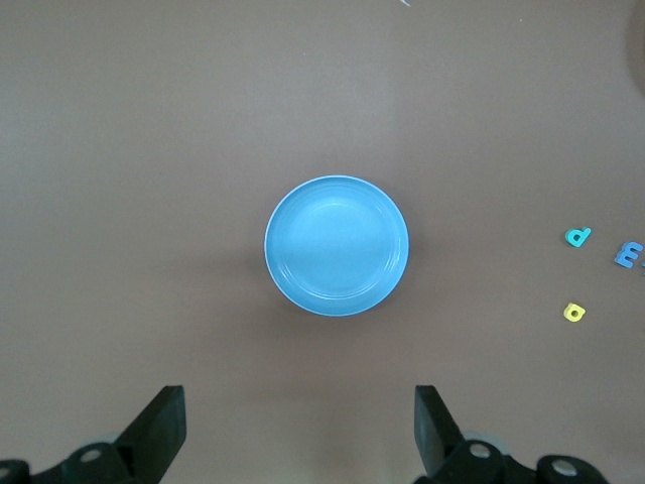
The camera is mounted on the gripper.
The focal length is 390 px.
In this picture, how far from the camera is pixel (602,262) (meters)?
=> ~0.569 m
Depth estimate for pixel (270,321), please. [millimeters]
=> ~579 mm
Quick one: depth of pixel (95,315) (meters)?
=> ~0.574 m
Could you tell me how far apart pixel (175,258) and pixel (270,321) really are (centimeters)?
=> ~16.4 cm
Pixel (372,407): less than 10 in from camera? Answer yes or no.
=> No
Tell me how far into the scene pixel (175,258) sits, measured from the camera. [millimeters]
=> ~559 mm
